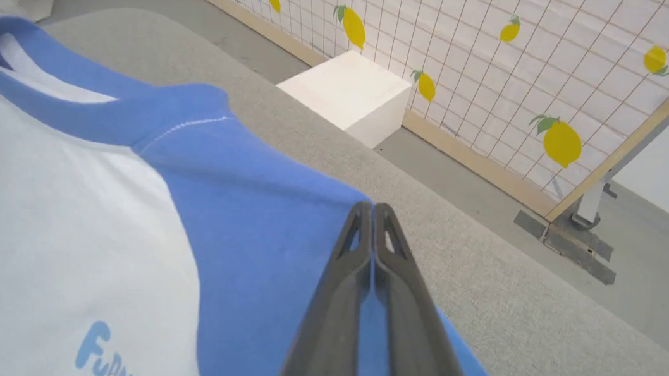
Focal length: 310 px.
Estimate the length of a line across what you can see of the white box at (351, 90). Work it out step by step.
Real size ~ 27.4 cm
Edges: (315, 67), (401, 122)
Size in pixels = sqrt((401 - 315)**2 + (122 - 67)**2) = 102 px
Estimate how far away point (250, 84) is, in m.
0.395
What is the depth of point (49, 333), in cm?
16.0
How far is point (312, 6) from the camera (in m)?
0.886
